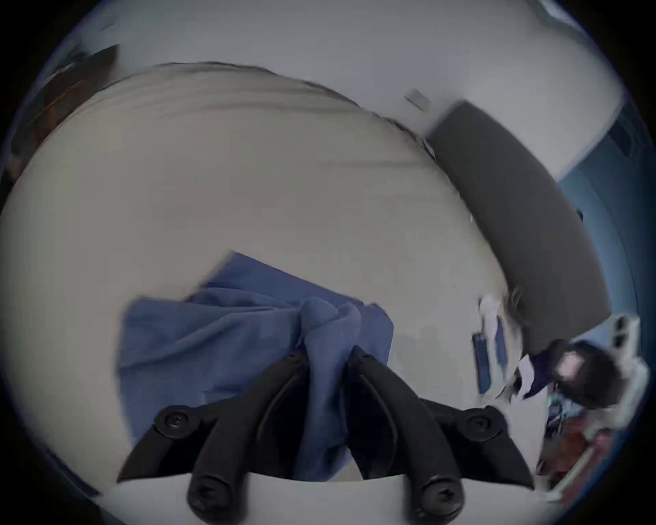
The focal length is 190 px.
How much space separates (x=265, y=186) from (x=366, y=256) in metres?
0.18

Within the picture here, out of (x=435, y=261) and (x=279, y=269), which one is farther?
(x=435, y=261)

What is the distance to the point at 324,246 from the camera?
0.26m

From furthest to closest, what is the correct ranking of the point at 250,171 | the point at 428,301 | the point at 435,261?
1. the point at 435,261
2. the point at 428,301
3. the point at 250,171

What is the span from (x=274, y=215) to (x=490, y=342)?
1.825ft

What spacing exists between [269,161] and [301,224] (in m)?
0.14

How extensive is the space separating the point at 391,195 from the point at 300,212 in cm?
26.4

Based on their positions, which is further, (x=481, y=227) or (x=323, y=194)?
(x=481, y=227)

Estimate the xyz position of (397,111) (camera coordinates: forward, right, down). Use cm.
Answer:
(97.5, 46.0, -100.6)

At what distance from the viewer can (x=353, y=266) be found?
0.889ft

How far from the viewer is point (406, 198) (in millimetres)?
465

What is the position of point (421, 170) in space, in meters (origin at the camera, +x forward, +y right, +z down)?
(0.678, 0.379, -0.379)

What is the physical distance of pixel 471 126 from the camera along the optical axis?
73.5 centimetres

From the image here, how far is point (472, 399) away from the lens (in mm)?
269

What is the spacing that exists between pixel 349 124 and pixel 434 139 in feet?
2.75

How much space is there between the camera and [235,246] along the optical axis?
0.20m

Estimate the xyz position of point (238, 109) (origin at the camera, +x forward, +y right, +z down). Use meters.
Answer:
(0.330, -0.213, -0.364)

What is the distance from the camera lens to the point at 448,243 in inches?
18.95

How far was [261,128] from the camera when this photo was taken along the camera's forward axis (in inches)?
12.90

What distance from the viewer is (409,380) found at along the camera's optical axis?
0.759 feet

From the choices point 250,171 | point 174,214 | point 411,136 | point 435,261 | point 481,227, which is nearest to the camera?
point 174,214

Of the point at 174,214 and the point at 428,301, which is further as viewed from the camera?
the point at 428,301

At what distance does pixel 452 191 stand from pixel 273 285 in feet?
3.27
